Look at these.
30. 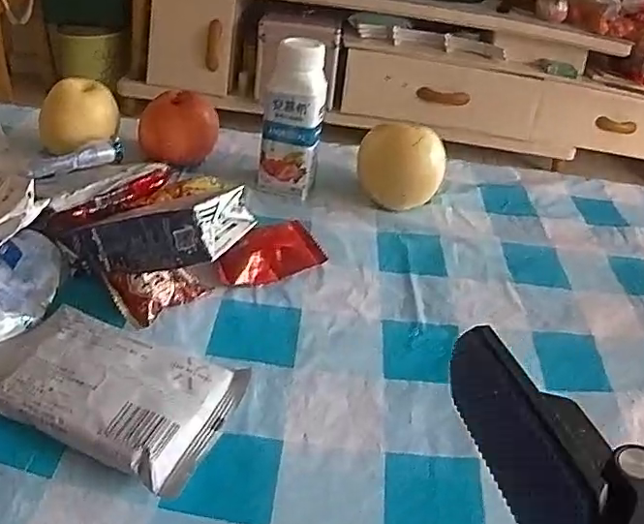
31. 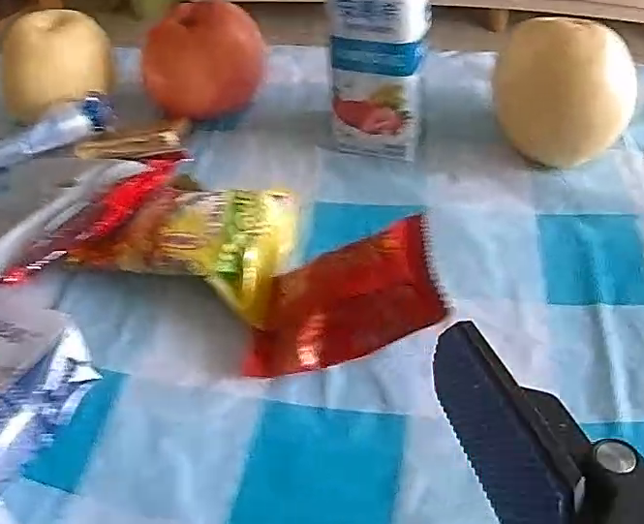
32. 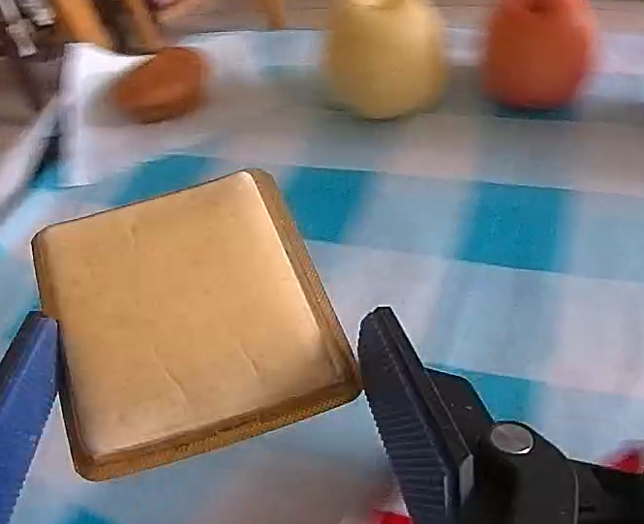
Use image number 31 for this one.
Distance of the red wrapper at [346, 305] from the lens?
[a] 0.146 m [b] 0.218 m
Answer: b
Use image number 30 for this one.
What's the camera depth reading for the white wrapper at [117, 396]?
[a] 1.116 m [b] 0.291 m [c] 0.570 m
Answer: b
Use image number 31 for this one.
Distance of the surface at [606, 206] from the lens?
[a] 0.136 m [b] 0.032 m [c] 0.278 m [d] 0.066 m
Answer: c
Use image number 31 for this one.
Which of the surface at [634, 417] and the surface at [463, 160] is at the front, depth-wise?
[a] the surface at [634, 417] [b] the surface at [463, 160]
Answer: a
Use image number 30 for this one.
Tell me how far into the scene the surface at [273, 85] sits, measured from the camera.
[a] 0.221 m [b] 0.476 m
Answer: b
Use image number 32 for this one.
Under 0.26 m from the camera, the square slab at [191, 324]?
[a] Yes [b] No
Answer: a
